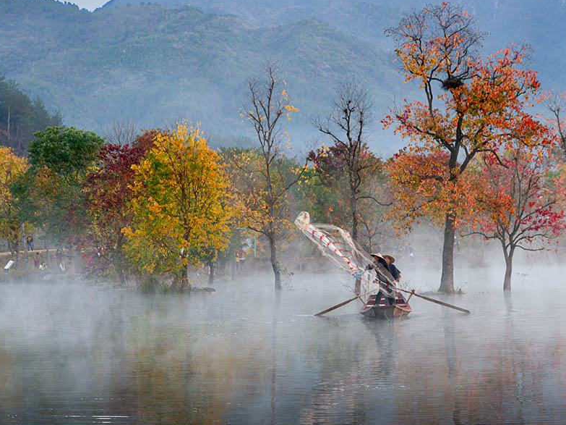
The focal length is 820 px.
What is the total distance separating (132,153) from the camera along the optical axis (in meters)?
71.6

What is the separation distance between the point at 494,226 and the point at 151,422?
174ft

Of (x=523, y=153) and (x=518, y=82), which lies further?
(x=523, y=153)

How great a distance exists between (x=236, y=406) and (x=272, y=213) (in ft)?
148

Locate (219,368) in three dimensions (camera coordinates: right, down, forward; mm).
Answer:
(-2039, 5003, 26373)

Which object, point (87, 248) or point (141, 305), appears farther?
point (87, 248)

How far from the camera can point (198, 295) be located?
62538 millimetres

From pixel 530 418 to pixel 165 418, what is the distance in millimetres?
8236

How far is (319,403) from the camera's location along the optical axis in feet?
67.1

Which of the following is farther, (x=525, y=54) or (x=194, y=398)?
(x=525, y=54)

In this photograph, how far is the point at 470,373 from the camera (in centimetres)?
2492

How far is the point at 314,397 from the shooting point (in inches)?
836

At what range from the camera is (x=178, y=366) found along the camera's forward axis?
88.9 ft

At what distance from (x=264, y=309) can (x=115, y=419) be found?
31.0 metres

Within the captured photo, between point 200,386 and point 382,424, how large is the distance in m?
6.83

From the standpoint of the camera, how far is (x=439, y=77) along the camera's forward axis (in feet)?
174

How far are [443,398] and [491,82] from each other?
34610 millimetres

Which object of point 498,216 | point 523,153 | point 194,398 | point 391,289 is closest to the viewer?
point 194,398

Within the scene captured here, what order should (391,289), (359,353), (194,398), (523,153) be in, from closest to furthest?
1. (194,398)
2. (359,353)
3. (391,289)
4. (523,153)

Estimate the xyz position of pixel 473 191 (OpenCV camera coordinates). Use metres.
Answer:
(11.79, -1.30, 51.23)

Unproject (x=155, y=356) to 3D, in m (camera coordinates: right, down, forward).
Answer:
(-4.63, 5.21, 29.76)

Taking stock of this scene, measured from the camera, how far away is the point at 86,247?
75885 mm

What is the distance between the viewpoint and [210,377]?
80.8 feet
